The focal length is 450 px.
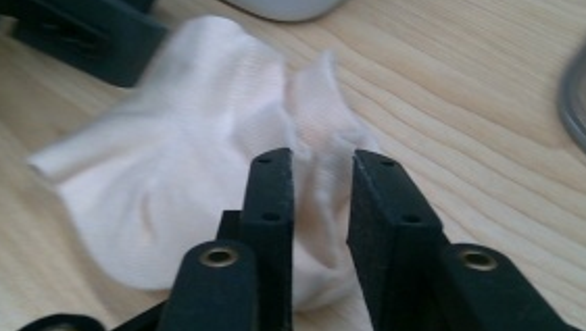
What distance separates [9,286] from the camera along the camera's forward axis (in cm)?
13.3

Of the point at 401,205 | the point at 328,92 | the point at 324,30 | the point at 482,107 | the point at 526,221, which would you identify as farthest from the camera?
the point at 324,30

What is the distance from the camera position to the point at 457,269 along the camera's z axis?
6.4 centimetres

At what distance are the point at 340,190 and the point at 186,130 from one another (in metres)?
0.04

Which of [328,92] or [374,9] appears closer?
[328,92]

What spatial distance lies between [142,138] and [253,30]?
0.10 metres

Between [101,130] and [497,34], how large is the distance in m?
0.17

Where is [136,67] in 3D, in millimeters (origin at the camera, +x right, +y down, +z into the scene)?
(-50, -31, 143)

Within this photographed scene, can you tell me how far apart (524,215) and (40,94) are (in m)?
0.18

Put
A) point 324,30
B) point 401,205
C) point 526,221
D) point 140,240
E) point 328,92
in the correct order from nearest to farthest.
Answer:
point 401,205
point 140,240
point 328,92
point 526,221
point 324,30

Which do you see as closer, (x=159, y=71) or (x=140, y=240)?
(x=140, y=240)

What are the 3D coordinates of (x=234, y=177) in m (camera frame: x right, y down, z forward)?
(-0.014, 0.003, 0.112)

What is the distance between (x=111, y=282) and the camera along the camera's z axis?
0.14 m

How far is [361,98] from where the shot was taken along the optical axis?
18.1 cm

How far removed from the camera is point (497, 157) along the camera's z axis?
16.8 cm

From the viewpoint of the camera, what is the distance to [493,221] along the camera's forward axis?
15.3 cm

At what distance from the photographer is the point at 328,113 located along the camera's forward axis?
4.87 inches

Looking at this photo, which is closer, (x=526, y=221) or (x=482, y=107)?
(x=526, y=221)

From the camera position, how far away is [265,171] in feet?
0.28

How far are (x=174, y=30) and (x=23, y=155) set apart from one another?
81 millimetres

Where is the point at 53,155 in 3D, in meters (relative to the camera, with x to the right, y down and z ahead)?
(-0.064, -0.003, 0.119)

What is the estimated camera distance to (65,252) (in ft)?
0.46

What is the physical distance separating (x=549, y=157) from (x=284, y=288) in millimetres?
140
